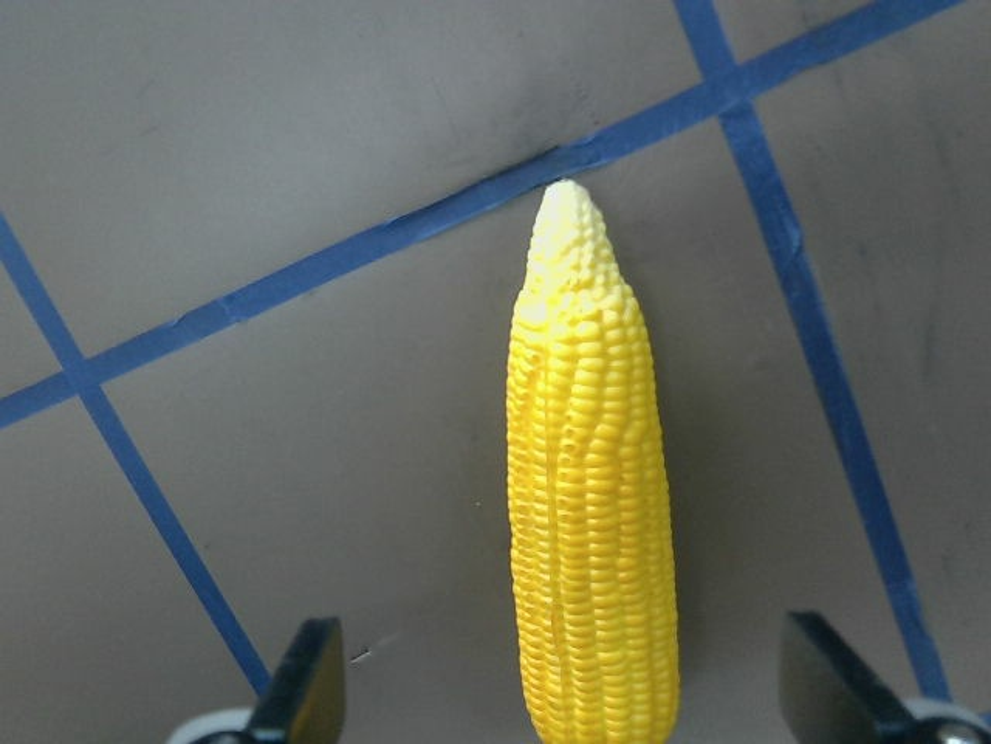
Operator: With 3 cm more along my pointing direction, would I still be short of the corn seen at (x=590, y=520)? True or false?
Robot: True
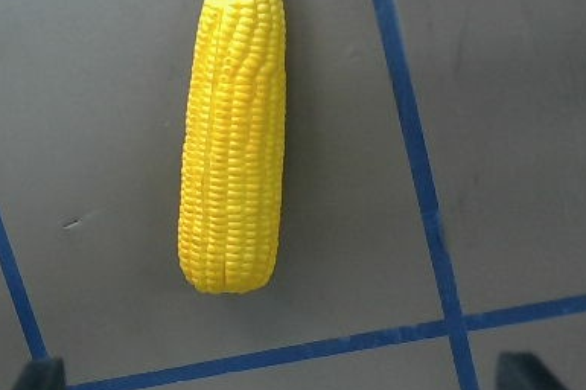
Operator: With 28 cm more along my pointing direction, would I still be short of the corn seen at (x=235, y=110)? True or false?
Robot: False
